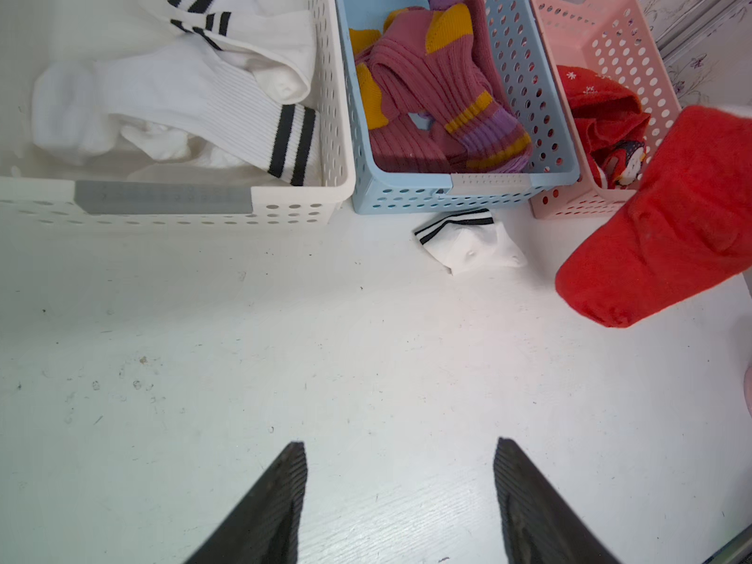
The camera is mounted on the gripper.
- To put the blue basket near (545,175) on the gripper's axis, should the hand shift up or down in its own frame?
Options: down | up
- up
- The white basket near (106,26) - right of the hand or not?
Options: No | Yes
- No
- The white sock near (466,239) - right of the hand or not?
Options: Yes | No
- Yes
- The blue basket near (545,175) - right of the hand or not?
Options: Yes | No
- Yes
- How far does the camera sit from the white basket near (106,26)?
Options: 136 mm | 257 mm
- 257 mm
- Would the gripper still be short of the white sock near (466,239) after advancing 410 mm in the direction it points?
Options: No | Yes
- No
